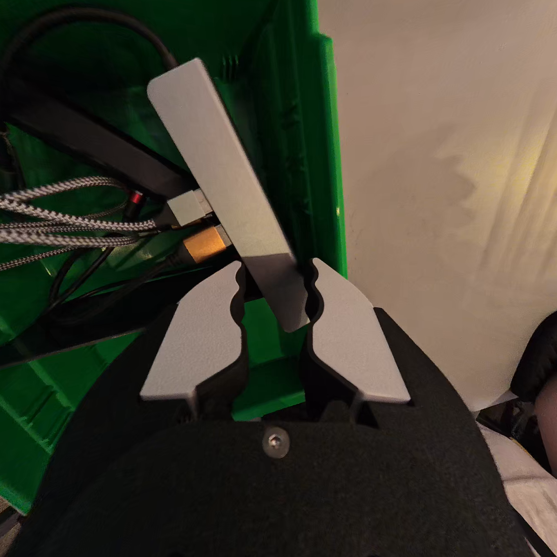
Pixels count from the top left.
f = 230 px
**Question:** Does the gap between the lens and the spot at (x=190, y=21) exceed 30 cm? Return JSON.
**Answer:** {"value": false}

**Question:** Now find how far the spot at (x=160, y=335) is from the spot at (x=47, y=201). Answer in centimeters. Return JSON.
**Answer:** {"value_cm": 16.8}

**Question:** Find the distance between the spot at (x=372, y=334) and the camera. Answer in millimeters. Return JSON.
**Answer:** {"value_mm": 81}

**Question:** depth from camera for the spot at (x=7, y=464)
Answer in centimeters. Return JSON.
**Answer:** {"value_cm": 13.5}

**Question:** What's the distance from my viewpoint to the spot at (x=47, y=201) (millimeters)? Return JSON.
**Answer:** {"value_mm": 165}

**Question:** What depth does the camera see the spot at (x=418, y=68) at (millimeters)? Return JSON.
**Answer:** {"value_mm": 188}

